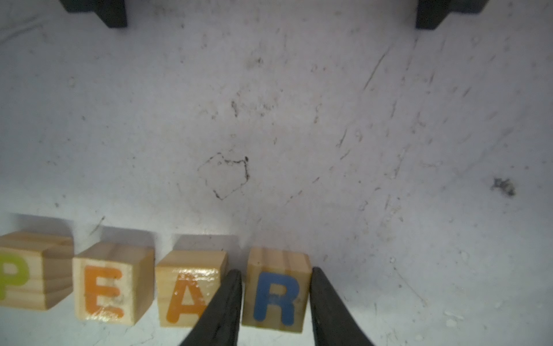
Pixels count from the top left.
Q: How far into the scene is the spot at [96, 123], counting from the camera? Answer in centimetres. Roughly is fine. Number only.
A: 10
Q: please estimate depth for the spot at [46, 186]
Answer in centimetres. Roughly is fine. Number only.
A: 10
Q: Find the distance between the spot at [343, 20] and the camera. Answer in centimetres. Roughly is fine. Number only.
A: 9
